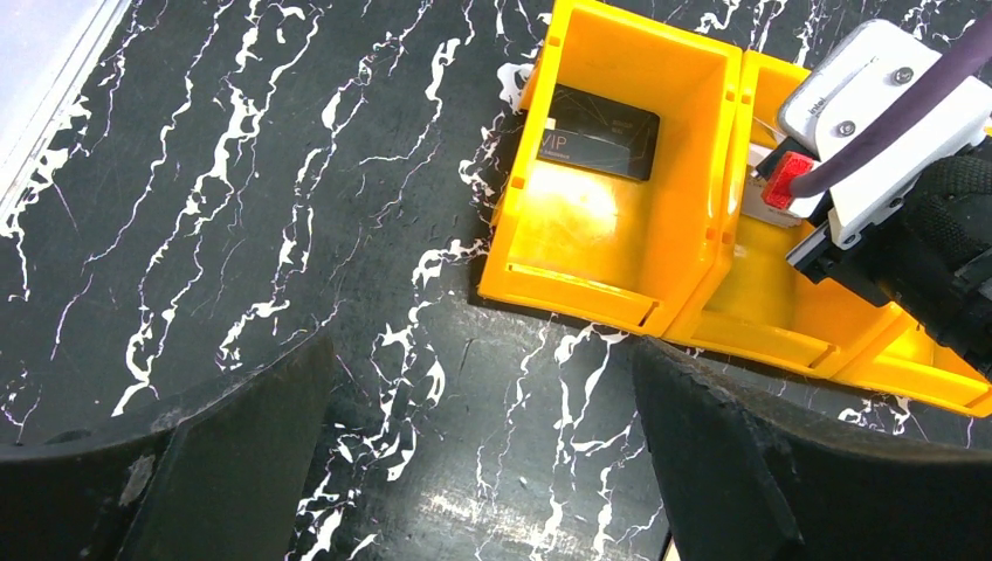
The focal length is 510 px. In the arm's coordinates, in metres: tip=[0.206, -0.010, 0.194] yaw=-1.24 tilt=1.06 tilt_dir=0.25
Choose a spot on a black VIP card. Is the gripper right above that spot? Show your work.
Black VIP card: at (600, 133)
Going straight down, the gripper lands at: (439, 363)
Gap right in the image ~ 0.111 m
Gap up in the image ~ 0.164 m
Image right, in the arm's axes = (cos(yaw), sin(yaw)) = (cos(-1.24), sin(-1.24)) = (0.325, -0.946)
Image up, in the arm's axes = (-sin(yaw), cos(yaw)) = (0.946, 0.325)
Move = gap right * image right + gap up * image up = 0.111 * (0.325, -0.946) + 0.164 * (0.946, 0.325) = (0.191, -0.052) m
Target = tip + move = (0.206, -0.010) + (0.191, -0.052) = (0.397, -0.062) m
Length of the move = sqrt(0.191**2 + (-0.052)**2) = 0.198 m
Lined up (within 0.02 m)? 0.198 >= 0.02, so no
